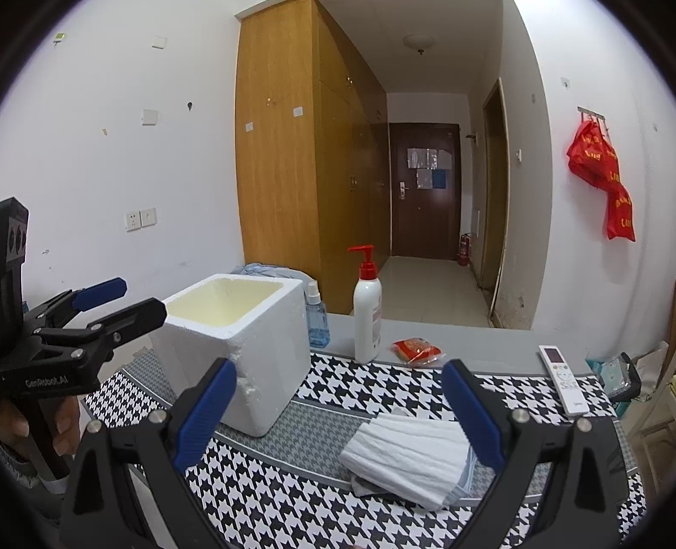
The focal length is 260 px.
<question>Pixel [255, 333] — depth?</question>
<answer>From where the picture was taken, pixel [255, 333] is about 0.9 ft away.</answer>
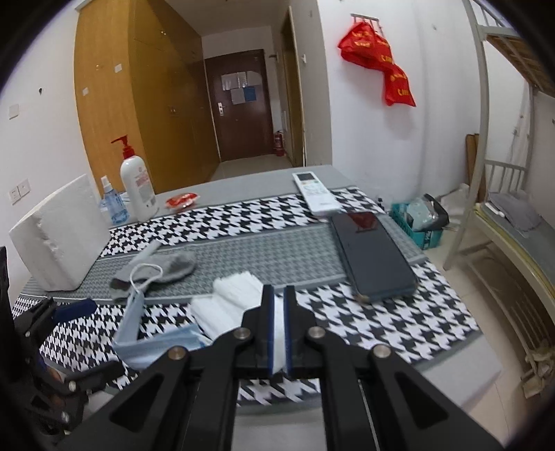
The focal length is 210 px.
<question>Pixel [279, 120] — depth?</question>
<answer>From where the picture was taken, pixel [279, 120] is about 11.1 ft away.</answer>
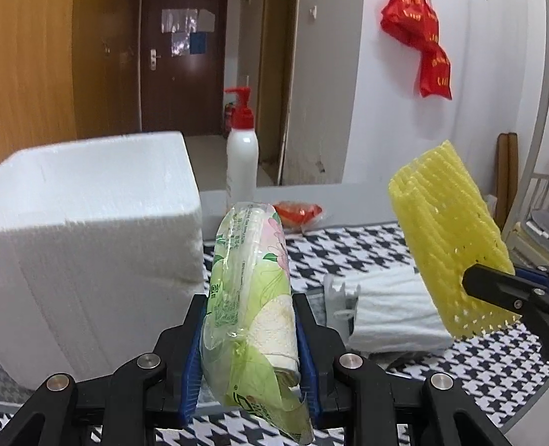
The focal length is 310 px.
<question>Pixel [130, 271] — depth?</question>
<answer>From where the picture was taken, pixel [130, 271] is about 0.5 ft away.</answer>
